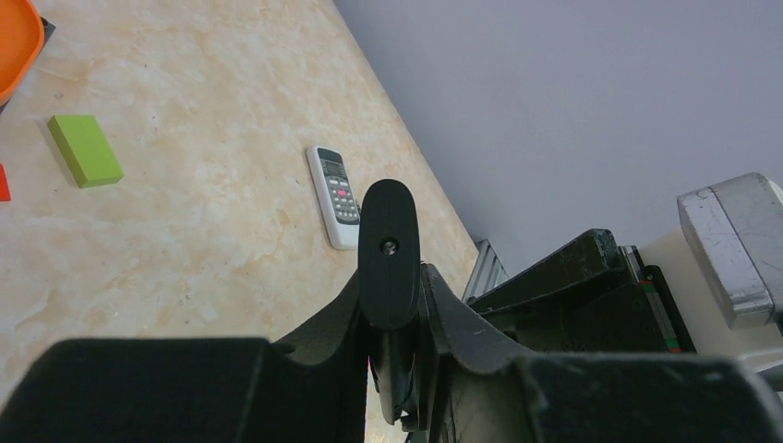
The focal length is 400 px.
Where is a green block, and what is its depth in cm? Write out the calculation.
Position in the image: (85, 149)
Edge pixels: (67, 114), (103, 184)
Apparent size = sqrt((103 - 67)**2 + (184 - 114)**2) = 79 px
Actual size ~ 5.4 cm
Depth = focal length * actual size / apparent size = 400 * 5.4 / 79 = 27.3 cm
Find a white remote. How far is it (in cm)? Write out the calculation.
Position in the image: (338, 202)
Edge pixels: (324, 148), (350, 248)
Apparent size = sqrt((350 - 324)**2 + (248 - 148)**2) = 103 px
Actual size ~ 13.2 cm
Depth = focal length * actual size / apparent size = 400 * 13.2 / 103 = 51.3 cm
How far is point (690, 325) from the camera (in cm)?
15.7
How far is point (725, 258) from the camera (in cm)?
11.9
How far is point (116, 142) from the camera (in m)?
0.31
